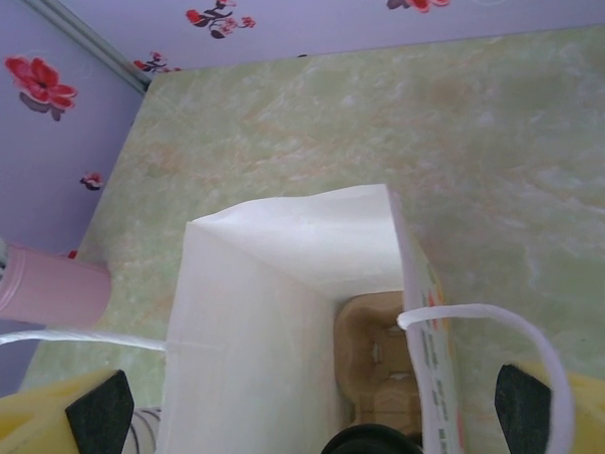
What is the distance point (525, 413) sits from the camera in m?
0.081

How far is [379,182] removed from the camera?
1.557 feet

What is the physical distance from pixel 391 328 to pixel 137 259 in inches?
16.76

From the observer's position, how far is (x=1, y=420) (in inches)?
2.80

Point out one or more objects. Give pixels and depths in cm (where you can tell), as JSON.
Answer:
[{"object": "white paper bag", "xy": [253, 320]}, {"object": "takeout coffee", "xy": [369, 453], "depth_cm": 25.8}, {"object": "cardboard carrier", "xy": [379, 341], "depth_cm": 40.3}]

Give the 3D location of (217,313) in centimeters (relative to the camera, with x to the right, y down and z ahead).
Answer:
(-4.9, 5.0, 22.5)

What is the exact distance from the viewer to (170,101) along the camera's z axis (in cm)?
73.7

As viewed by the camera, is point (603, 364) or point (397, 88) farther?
point (397, 88)

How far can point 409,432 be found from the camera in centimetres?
32.7

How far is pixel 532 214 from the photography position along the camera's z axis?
384mm

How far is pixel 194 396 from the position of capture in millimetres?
199

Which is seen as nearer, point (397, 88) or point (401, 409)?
point (401, 409)

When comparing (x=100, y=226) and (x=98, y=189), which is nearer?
(x=100, y=226)

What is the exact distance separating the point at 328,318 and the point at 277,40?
0.438 metres

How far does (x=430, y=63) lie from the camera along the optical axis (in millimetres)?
500

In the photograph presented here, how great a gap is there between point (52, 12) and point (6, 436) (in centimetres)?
81.4

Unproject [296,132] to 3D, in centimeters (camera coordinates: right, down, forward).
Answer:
(-0.9, -13.6, 56.5)

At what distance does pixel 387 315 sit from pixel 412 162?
190 millimetres
